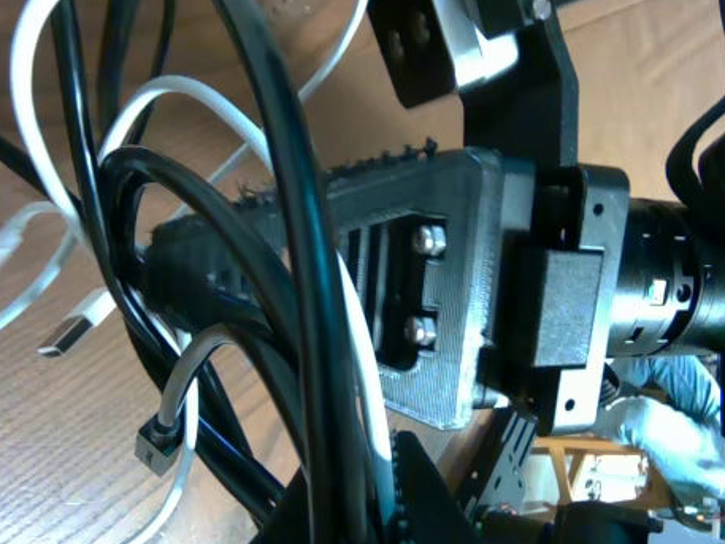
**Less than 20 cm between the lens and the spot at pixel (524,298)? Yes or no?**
yes

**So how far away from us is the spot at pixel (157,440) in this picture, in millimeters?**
Its depth is about 120 mm.

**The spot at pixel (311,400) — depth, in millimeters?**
Roughly 65 mm.

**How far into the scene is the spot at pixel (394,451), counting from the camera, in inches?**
Depth: 3.2 in.

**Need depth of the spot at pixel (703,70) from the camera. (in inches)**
The depth is 26.0 in.

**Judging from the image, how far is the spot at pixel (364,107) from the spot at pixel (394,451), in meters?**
~0.389 m

